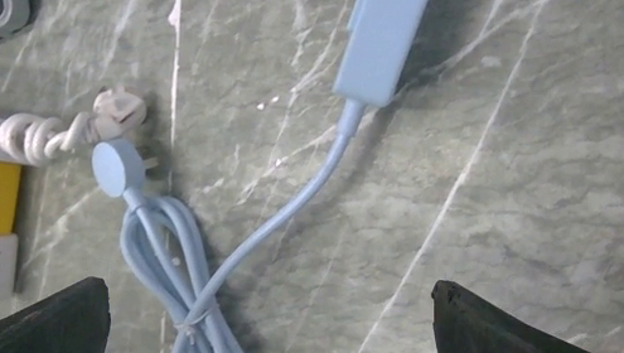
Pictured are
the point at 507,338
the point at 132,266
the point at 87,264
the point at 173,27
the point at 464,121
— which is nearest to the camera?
the point at 507,338

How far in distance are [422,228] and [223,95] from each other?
149 mm

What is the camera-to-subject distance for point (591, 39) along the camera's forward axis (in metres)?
0.249

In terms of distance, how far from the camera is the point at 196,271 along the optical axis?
33.4 cm

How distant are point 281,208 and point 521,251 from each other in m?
0.135

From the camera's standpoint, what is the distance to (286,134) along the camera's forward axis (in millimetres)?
324

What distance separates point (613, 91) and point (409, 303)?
0.453 feet

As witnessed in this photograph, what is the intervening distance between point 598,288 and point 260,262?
0.182 m

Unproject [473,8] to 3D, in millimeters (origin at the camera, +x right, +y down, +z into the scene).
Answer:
(77, -80, 273)

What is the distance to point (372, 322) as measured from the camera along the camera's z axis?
299mm

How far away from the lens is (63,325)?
0.114 metres

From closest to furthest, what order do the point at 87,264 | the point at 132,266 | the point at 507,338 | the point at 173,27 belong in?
the point at 507,338 < the point at 132,266 < the point at 173,27 < the point at 87,264

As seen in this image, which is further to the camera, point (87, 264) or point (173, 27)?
point (87, 264)

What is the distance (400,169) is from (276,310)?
11.5 centimetres

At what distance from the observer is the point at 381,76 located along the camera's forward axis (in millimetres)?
256

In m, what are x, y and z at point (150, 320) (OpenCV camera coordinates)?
(-0.115, 0.103, 0.378)

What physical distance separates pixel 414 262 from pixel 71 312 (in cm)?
20.1

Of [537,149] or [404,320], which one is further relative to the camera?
[404,320]

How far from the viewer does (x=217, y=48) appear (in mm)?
347

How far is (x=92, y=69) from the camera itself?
1.316ft

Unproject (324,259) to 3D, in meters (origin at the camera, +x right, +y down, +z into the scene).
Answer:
(0.007, 0.048, 0.313)

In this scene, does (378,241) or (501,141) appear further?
(378,241)

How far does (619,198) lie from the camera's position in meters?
0.244
